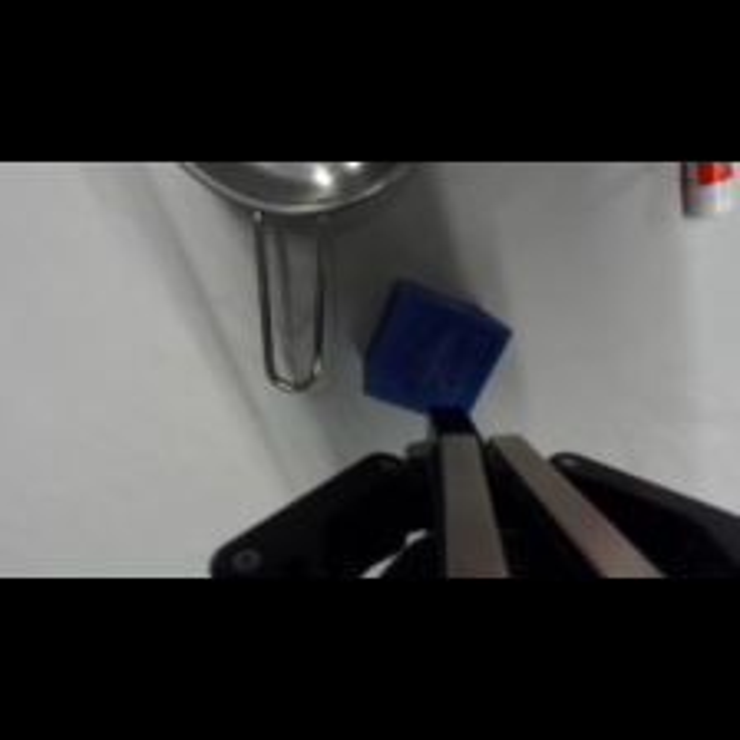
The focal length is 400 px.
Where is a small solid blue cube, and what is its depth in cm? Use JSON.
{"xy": [427, 351], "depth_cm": 19.5}
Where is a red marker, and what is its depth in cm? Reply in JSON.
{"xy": [708, 186], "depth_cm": 20.5}
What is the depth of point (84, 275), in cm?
22.5
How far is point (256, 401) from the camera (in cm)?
25.3
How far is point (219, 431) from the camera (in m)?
0.259
